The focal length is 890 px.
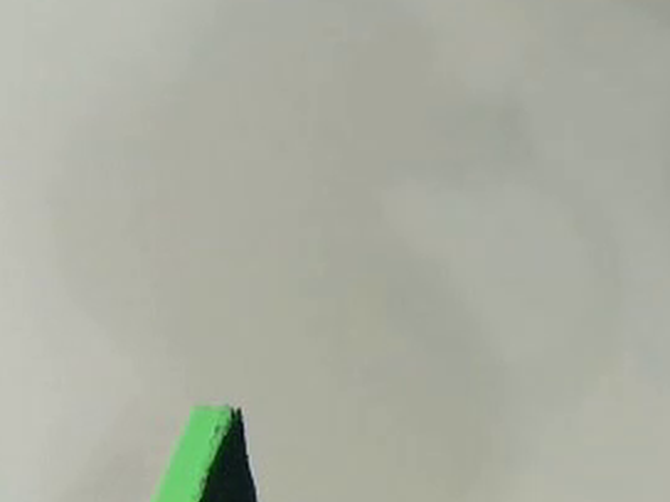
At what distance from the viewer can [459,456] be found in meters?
0.358

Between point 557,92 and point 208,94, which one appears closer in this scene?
point 557,92

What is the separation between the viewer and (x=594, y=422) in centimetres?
34.7

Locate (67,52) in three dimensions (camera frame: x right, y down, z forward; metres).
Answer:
(-0.122, -0.086, 0.385)

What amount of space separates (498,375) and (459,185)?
78mm

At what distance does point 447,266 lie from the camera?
0.356m

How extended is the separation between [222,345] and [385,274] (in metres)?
0.076

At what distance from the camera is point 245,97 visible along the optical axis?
370mm

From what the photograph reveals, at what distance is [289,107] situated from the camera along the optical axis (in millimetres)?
367

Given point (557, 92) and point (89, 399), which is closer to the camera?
point (557, 92)

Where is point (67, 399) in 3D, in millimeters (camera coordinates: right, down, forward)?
(-121, 67, 389)

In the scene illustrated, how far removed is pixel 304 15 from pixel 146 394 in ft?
0.573

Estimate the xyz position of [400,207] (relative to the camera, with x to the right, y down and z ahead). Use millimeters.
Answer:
(26, -17, 359)

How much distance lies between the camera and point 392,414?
36.2cm

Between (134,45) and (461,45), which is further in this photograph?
(134,45)

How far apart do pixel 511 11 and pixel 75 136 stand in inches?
7.74

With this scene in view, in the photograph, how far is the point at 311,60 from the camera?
14.35 inches

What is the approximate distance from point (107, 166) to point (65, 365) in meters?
0.090

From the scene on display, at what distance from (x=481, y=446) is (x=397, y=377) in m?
0.044

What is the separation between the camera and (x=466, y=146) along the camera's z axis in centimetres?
35.4

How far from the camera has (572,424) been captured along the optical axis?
349mm
